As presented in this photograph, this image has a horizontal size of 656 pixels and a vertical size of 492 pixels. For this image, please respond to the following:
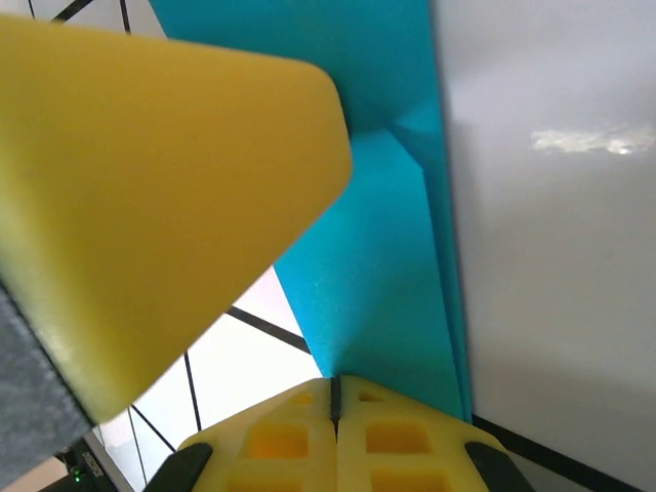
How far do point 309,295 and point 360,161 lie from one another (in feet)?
0.113

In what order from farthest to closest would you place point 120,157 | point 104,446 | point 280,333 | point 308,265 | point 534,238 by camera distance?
point 104,446
point 280,333
point 308,265
point 534,238
point 120,157

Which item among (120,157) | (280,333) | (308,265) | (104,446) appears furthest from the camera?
(104,446)

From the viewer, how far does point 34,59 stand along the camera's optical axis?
0.029m

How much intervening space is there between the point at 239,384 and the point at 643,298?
0.373 feet

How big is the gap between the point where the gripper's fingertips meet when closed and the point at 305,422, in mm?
24

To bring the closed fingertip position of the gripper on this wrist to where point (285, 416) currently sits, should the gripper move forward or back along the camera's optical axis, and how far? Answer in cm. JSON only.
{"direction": "back", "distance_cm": 2.1}

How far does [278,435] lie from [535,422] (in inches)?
1.68

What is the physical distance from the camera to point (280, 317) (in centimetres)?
10.6

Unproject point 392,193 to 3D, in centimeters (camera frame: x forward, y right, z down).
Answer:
(6.6, 1.1, -0.9)

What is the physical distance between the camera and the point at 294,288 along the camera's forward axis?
0.304ft

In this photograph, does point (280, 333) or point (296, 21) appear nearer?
point (296, 21)

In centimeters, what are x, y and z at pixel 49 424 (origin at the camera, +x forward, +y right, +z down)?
(3.5, -2.4, 1.5)

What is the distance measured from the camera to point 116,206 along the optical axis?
0.032 m

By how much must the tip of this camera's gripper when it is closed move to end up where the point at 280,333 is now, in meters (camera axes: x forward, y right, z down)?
(0.015, -0.015, -0.012)

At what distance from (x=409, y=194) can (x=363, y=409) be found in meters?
0.040

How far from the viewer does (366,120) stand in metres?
0.066

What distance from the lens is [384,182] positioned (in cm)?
6.6

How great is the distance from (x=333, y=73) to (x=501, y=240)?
1.50 inches

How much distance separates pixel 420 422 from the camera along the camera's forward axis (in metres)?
0.069

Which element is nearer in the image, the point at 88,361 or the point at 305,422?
the point at 88,361

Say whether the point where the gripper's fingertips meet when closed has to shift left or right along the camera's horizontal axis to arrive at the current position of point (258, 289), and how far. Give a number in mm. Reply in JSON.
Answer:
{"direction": "left", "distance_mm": 21}

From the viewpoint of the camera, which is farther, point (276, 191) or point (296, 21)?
point (296, 21)

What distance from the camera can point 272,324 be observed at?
11.0 cm

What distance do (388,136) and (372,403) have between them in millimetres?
49

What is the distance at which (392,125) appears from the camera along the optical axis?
6.3cm

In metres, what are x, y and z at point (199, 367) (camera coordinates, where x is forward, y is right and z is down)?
(0.152, -0.048, 0.044)
